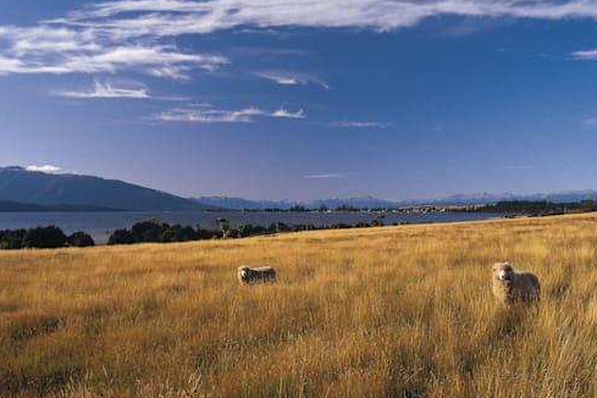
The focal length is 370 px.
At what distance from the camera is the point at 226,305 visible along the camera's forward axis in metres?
7.12

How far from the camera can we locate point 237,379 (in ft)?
11.8

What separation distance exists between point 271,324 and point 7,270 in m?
14.5

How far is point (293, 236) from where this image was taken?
37126mm

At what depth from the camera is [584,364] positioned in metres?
3.73

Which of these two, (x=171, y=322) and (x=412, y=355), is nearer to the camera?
(x=412, y=355)

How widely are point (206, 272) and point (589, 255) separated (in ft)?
38.8

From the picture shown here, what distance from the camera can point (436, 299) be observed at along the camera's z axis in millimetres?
6400

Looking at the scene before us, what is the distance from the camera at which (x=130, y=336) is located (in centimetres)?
522

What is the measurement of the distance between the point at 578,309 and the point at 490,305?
1.17m

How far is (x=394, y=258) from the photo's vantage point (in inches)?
531

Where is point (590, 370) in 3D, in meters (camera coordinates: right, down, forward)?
(2.70, 1.60, 3.53)

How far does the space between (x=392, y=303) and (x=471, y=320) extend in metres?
1.62

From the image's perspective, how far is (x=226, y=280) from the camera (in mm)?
10647

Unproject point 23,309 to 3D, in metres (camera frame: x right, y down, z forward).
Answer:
(-5.76, 2.33, 7.49)

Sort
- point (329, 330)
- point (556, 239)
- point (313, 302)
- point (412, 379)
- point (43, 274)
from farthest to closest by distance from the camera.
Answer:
point (556, 239) > point (43, 274) > point (313, 302) > point (329, 330) > point (412, 379)

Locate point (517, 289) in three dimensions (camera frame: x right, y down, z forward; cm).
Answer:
(377, 159, 653)

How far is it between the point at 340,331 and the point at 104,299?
5.65 meters

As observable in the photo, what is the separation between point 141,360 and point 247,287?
484 centimetres

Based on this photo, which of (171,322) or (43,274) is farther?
(43,274)

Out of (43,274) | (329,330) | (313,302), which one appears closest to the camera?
(329,330)

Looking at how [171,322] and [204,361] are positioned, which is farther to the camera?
[171,322]

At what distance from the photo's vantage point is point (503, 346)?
4.50 meters
